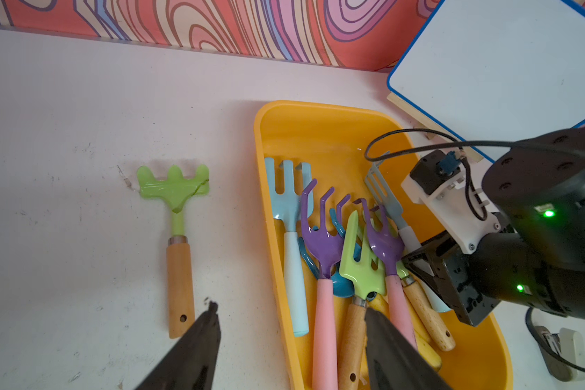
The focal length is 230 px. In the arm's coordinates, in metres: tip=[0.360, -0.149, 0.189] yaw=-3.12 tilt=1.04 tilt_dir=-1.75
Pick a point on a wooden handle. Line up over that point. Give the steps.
Wooden handle: pixel (180, 283)
Going straight down, the gripper lands at: (234, 335)
Error right in the image ≈ -0.058 m
Error up in the image ≈ 0.039 m
Image right, in the arm's axes = (cos(yaw), sin(yaw)) = (cos(-3.12), sin(-3.12)) = (-1.000, -0.022)
Image up, in the arm's axes = (-sin(yaw), cos(yaw)) = (0.022, -1.000)
Move = error right · image right + error up · image up = -0.058 · (-1.000, -0.022) + 0.039 · (0.022, -1.000) = (0.059, -0.038) m
Target = tip + move = (0.360, -0.149) + (0.059, -0.038) = (0.419, -0.187) m
Distance to move = √(0.059² + (-0.038)²) = 0.070 m
Lined up already (within 0.02 m)? 0.070 ≥ 0.02, so no
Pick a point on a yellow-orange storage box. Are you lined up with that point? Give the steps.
Yellow-orange storage box: pixel (324, 131)
Going straight down, the gripper lands at: (234, 335)
Error right in the image ≈ 0.101 m
Error up in the image ≈ 0.255 m
Image right, in the arm's axes = (cos(yaw), sin(yaw)) = (cos(-3.12), sin(-3.12)) = (-1.000, -0.022)
Image up, in the arm's axes = (-sin(yaw), cos(yaw)) = (0.022, -1.000)
Move = error right · image right + error up · image up = 0.101 · (-1.000, -0.022) + 0.255 · (0.022, -1.000) = (-0.095, -0.257) m
Target = tip + move = (0.360, -0.149) + (-0.095, -0.257) = (0.265, -0.406) m
Distance to move = √((-0.095)² + (-0.257)²) = 0.274 m
Lined up (within 0.02 m)? 0.274 ≥ 0.02, so no
